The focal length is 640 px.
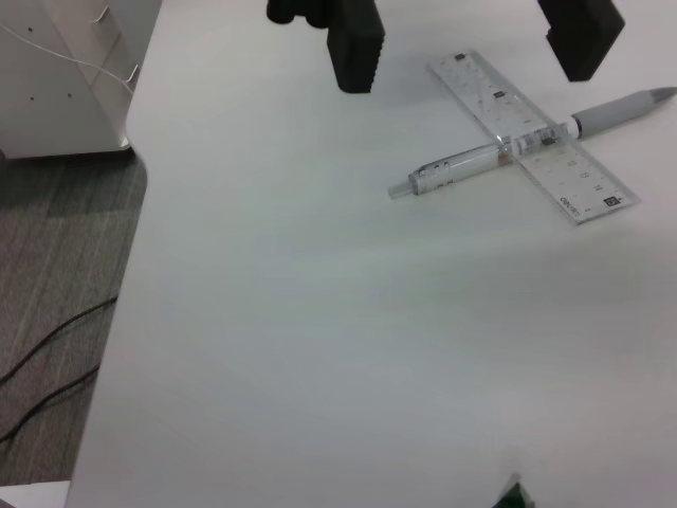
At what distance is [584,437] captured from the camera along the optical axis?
0.727 feet

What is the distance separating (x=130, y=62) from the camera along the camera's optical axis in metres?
1.43

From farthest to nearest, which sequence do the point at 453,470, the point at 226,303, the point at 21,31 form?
the point at 21,31 → the point at 226,303 → the point at 453,470

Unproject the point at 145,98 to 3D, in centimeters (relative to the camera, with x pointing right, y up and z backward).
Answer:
(-12.3, 9.6, -39.7)

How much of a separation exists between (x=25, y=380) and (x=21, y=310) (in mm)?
162

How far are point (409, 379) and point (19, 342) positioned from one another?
109.7 centimetres

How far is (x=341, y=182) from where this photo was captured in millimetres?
321

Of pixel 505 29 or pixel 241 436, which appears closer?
pixel 241 436

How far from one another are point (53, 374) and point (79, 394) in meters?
0.07

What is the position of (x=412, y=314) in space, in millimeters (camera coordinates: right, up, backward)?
(27, -25, -264)

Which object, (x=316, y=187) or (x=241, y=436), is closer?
(x=241, y=436)

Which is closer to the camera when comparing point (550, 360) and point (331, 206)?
point (550, 360)

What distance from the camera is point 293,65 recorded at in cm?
39.5

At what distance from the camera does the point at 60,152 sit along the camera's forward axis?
1368 mm

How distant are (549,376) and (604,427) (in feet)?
0.08

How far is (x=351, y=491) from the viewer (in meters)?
0.22

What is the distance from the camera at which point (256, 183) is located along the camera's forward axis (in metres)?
0.33

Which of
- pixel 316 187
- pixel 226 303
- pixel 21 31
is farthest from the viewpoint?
pixel 21 31

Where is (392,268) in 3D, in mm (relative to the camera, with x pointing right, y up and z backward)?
(21, -6, -281)

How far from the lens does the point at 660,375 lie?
0.758 feet

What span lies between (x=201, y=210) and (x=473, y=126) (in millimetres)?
146

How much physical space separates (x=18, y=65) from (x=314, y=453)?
47.58 inches

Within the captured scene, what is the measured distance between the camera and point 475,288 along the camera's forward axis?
0.27 meters
